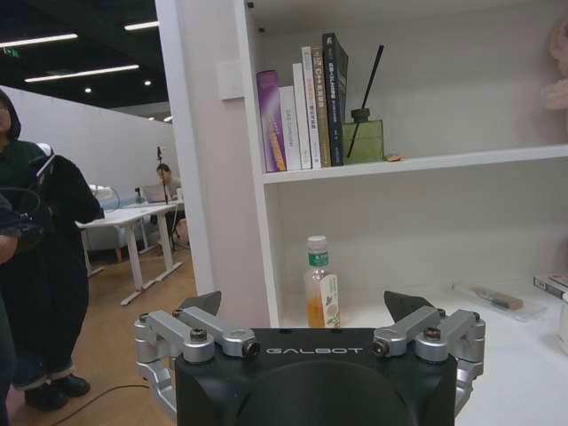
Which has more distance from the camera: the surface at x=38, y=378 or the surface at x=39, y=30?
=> surface at x=39, y=30
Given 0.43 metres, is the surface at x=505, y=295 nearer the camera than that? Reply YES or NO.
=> NO
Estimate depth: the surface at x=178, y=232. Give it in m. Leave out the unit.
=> 5.09
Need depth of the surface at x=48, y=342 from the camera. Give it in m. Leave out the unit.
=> 1.70
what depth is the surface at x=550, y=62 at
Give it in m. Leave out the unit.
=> 0.81
